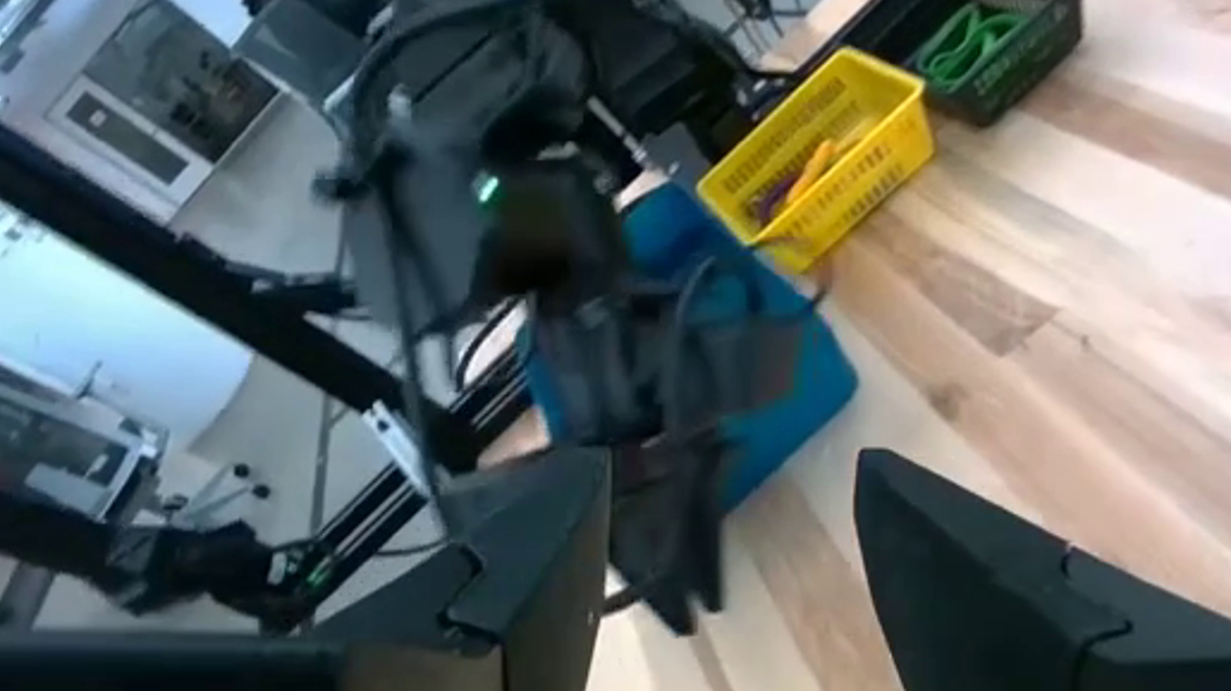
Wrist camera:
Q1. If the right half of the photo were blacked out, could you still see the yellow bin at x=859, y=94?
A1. No.

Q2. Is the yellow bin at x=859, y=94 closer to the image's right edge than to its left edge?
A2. Yes.

